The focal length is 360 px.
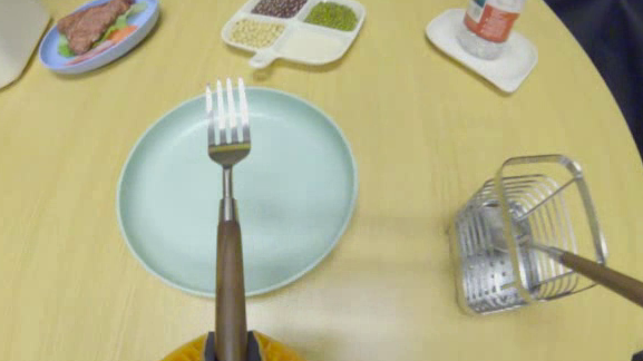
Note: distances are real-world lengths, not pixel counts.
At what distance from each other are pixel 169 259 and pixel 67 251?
0.113 meters

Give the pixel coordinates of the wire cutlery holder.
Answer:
(525, 234)

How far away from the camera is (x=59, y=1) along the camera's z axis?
0.531m

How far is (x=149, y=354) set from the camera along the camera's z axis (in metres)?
0.225

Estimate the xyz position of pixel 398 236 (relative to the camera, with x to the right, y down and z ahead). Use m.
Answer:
(0.064, 0.052, 0.286)

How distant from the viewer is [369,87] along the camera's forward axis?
1.217 ft

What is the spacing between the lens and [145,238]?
0.876 feet

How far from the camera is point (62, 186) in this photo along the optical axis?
300 mm

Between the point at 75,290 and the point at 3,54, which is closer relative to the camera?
the point at 75,290

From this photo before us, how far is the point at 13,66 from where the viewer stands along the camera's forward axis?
1.192 ft

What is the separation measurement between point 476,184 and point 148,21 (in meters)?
0.454

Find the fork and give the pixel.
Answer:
[229,217]

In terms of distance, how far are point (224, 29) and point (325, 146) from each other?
23.9 centimetres

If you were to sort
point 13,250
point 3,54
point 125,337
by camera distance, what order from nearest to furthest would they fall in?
point 125,337 → point 13,250 → point 3,54

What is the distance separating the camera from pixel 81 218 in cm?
28.3

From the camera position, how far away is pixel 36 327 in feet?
0.728

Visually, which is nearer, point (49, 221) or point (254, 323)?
point (254, 323)

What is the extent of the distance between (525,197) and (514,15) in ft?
0.806

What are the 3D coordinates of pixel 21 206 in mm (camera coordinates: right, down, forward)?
(-315, 33, 284)

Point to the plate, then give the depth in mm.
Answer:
(168, 217), 284 mm
